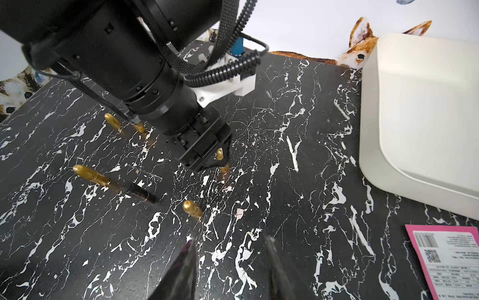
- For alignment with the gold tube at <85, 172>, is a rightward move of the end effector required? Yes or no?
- No
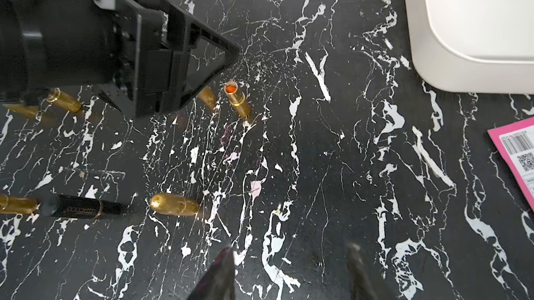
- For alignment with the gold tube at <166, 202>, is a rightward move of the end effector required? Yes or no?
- No
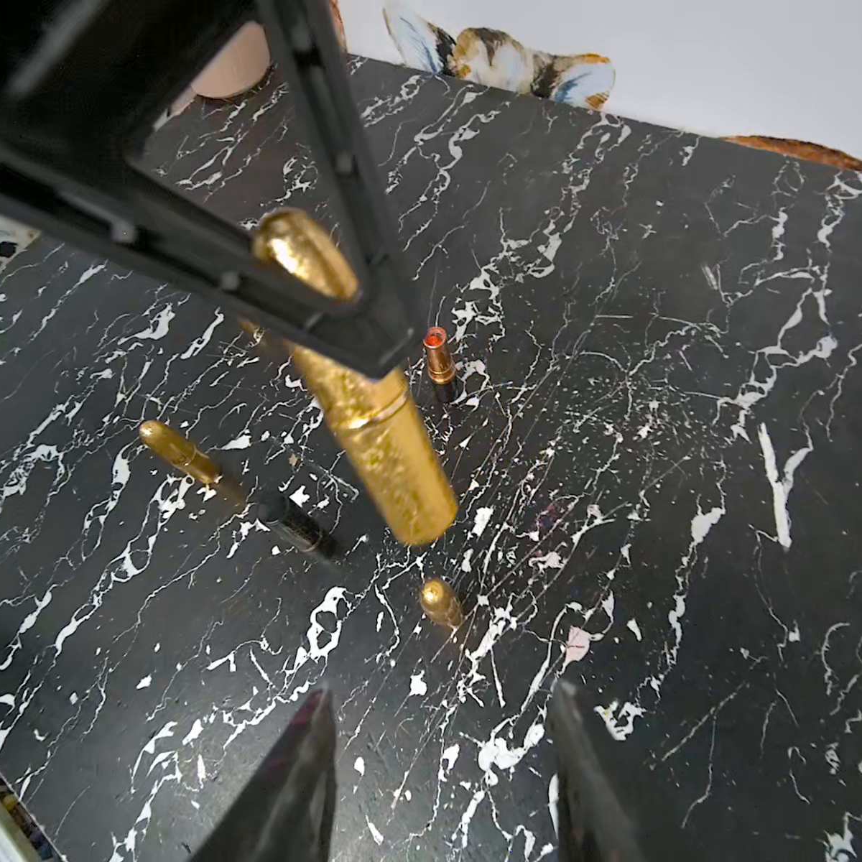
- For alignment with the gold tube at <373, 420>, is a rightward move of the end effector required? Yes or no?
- No
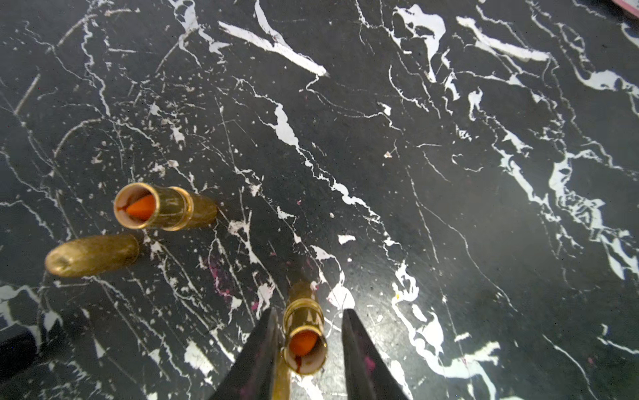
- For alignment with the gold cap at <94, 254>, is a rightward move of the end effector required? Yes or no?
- No
